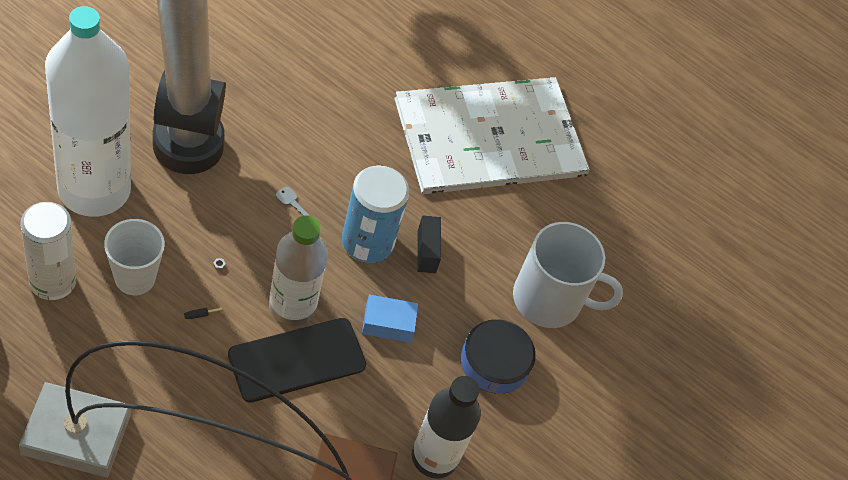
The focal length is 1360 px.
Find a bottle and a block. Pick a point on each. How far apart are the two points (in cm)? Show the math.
Bottle: at (447, 428), depth ≈ 142.8 cm
Block: at (390, 318), depth ≈ 160.2 cm
Gap across the image ≈ 12.4 cm
Depth gap = 160.2 - 142.8 = 17.4 cm
Distance = √(gap across the image² + depth gap²) = √(12.4² + 17.4²) = 21.4 cm
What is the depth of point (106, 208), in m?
1.63
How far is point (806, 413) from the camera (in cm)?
166.2
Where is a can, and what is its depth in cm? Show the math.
Location: (498, 356)
Opposite edges: (482, 388), (513, 324)
Apparent size = √((513 - 482)² + (388 - 324)²) = 71 px
Physical size ≈ 8.7 cm
Depth = focal length × physical size / apparent size = 1360 × 8.7 / 71 = 166.6 cm
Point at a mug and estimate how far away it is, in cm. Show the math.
Location: (565, 263)
Opposite edges: (514, 297), (604, 254)
Apparent size = √((604 - 514)² + (297 - 254)²) = 100 px
Physical size ≈ 12.4 cm
Depth = focal length × physical size / apparent size = 1360 × 12.4 / 100 = 168.6 cm
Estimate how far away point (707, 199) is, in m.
1.81
